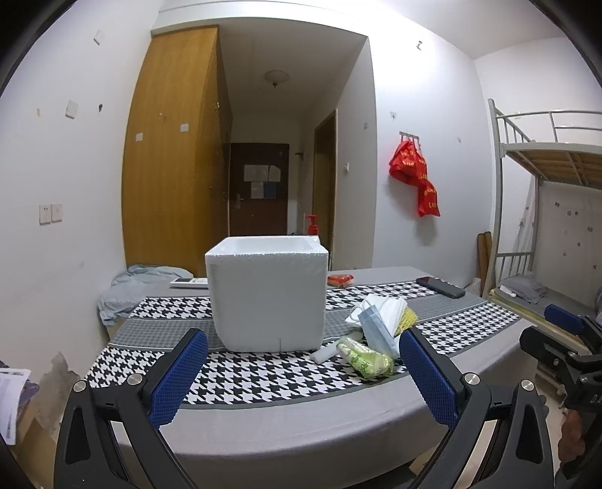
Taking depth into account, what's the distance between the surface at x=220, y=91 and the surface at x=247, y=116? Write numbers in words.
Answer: six feet
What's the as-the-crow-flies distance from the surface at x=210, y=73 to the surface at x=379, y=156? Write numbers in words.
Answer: five feet
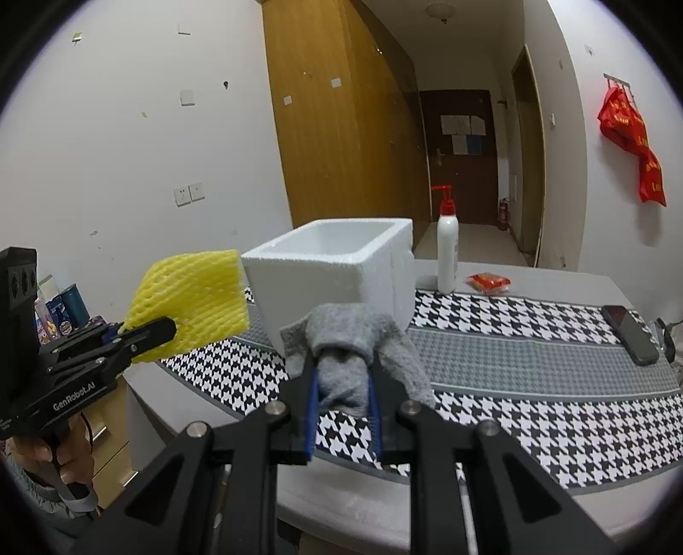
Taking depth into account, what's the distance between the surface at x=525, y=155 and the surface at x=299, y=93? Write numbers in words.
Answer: seven feet
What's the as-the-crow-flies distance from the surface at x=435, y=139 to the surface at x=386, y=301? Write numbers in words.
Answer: twelve feet
